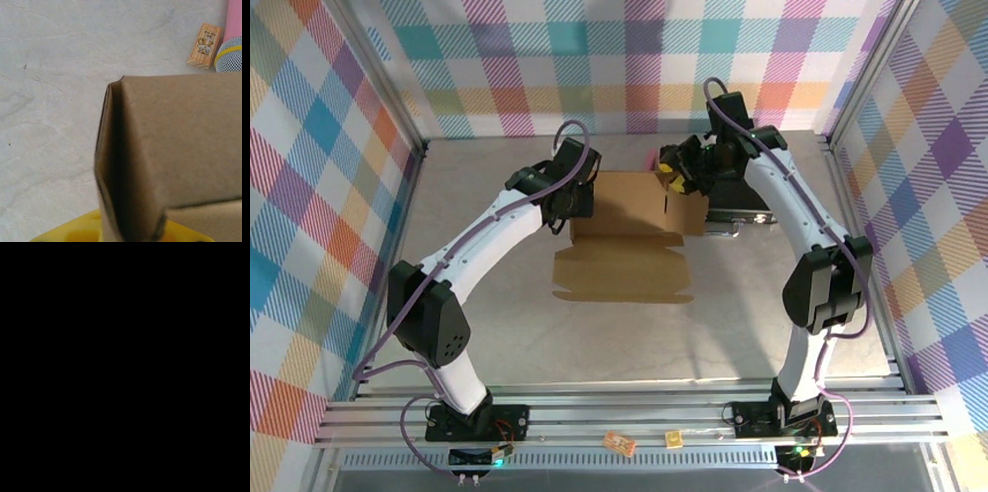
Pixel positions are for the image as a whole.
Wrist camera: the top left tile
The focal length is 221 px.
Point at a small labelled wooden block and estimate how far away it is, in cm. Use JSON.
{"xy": [204, 38], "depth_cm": 29.8}
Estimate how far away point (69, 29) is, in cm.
32.6
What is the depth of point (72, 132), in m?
0.296
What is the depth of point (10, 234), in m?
0.273
